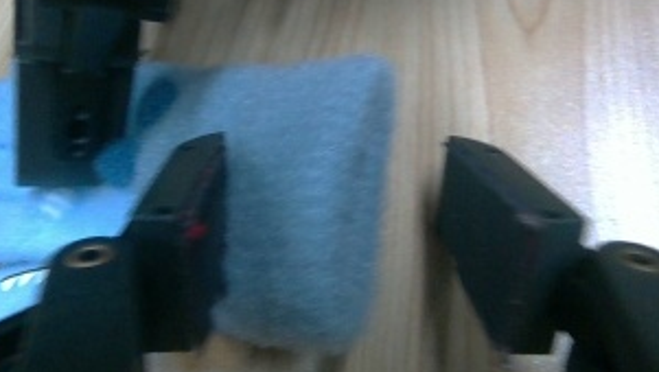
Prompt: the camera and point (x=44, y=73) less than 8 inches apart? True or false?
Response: True.

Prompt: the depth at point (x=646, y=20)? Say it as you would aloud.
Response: Five inches.

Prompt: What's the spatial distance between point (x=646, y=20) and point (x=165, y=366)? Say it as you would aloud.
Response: Six inches.

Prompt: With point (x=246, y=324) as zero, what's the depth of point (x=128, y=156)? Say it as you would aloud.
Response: One inch.

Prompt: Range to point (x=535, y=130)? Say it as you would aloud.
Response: Five inches.

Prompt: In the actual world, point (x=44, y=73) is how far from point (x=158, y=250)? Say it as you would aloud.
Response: Two inches.

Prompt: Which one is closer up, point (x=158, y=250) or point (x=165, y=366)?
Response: Point (x=158, y=250).

